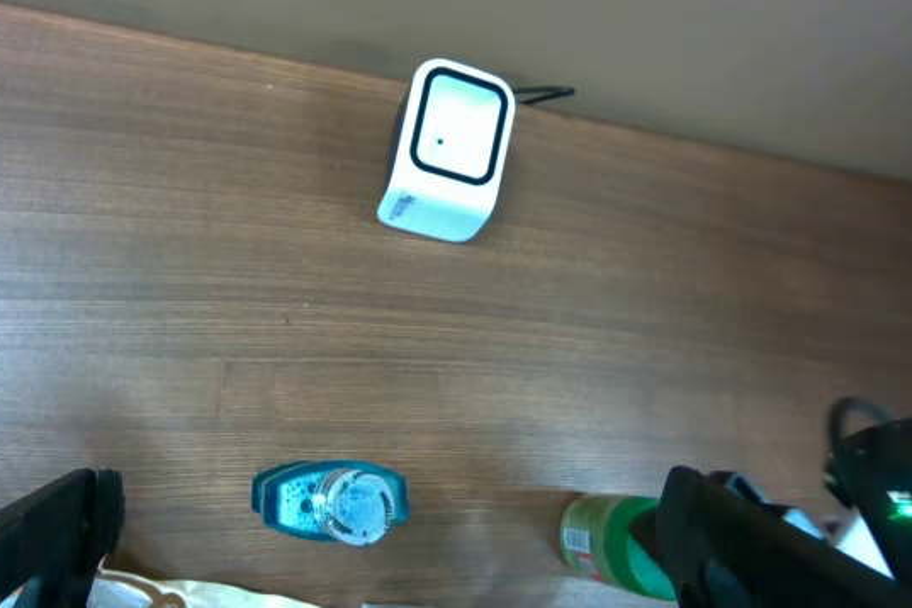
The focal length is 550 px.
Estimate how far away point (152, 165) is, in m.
0.441
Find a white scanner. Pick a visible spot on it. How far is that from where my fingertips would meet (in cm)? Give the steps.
Where the fingertips would meet: pixel (378, 498), depth ≈ 9.5 cm
White scanner: pixel (454, 123), depth ≈ 43.9 cm
Forward = object depth - fingertip depth = 43.9 - 9.5 = 34.4 cm
Right of the fingertips ≈ 5.7 cm
Down from the fingertips ≈ -17.8 cm
Total distance = √(forward² + right² + down²) = √(34.4² + 5.7² + (-17.8)²) = 39.1 cm
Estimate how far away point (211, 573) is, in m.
0.369
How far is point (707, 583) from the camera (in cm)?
8.2
